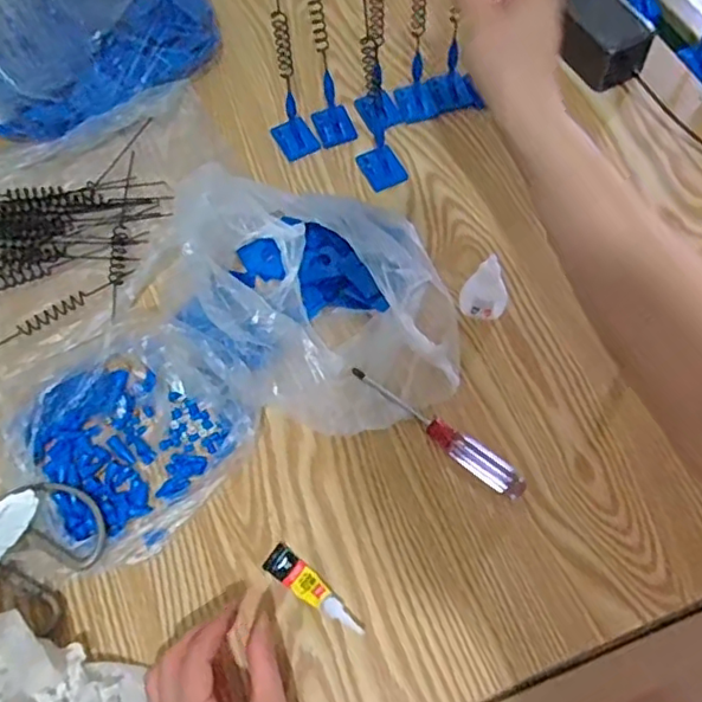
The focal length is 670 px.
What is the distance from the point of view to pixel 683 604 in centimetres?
43.6

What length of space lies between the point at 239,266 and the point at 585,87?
14.73 inches

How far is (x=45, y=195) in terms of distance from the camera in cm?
62.4

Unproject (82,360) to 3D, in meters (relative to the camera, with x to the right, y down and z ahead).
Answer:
(-0.199, 0.007, 0.496)

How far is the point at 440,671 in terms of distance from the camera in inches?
16.84

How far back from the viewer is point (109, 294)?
56.9cm

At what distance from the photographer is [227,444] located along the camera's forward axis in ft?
1.63

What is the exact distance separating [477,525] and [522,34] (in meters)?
0.32

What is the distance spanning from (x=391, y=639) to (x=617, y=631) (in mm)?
145

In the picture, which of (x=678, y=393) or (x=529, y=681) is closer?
(x=678, y=393)

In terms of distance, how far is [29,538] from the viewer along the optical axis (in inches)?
18.55

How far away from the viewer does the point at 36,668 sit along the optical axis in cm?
39.9

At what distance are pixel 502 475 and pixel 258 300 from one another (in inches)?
8.43

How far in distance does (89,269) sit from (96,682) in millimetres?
335

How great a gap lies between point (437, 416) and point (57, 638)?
0.30 m

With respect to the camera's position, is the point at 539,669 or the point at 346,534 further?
the point at 346,534

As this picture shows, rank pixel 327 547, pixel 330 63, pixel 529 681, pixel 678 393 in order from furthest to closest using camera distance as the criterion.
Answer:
pixel 330 63 → pixel 327 547 → pixel 529 681 → pixel 678 393

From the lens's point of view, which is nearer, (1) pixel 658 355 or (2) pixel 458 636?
(1) pixel 658 355

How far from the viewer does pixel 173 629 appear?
1.465 ft

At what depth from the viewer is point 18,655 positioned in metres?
0.40

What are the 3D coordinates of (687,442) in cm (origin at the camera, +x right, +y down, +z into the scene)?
(19.2, 5.2, 38.2)

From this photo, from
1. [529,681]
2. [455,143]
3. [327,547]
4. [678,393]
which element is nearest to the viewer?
[678,393]

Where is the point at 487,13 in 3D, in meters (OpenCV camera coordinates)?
(0.080, -0.199, 0.394)
